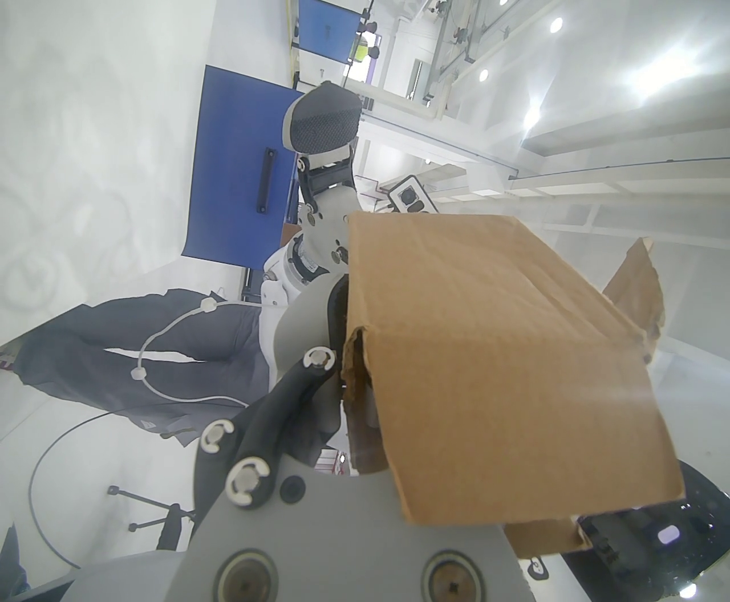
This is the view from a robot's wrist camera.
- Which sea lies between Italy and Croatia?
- The Adriatic Sea
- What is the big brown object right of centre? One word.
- Box
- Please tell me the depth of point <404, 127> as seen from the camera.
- 5.8 meters.
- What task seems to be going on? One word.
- Grasping
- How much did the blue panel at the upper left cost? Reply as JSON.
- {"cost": null, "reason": "can't tell from the photo"}
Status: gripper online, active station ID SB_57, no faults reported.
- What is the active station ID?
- It's SB_57.
